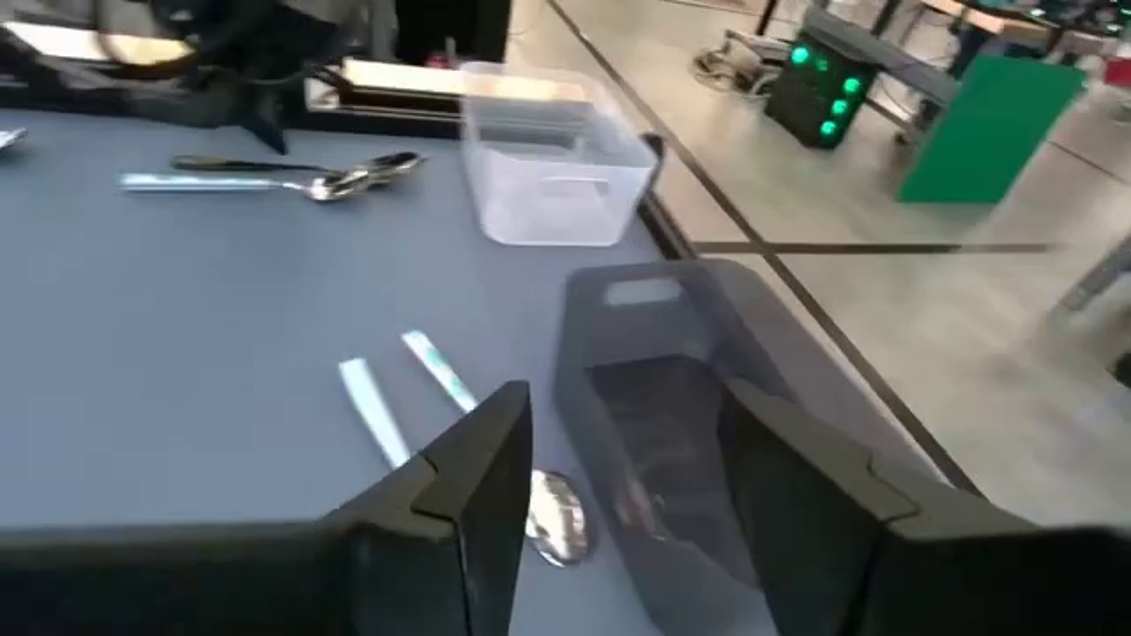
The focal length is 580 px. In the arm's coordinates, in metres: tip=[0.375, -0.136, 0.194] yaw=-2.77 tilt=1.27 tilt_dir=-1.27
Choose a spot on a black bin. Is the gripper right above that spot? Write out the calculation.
Black bin: pixel (690, 426)
Where the gripper would land: below the image
Gap right in the image ≈ 0.114 m
Gap up in the image ≈ 0.178 m
Image right, in the arm's axes = (cos(yaw), sin(yaw)) = (cos(-2.77), sin(-2.77)) = (-0.932, -0.363)
Image up, in the arm's axes = (-sin(yaw), cos(yaw)) = (0.363, -0.932)
Move = gap right * image right + gap up * image up = 0.114 * (-0.932, -0.363) + 0.178 * (0.363, -0.932) = (-0.042, -0.207) m
Goal = tip + move = (0.375, -0.136) + (-0.042, -0.207) = (0.333, -0.343) m
Distance to move = sqrt((-0.042)^2 + (-0.207)^2) = 0.211 m
Lined up (within 0.02 m)? 0.211 >= 0.02, so no
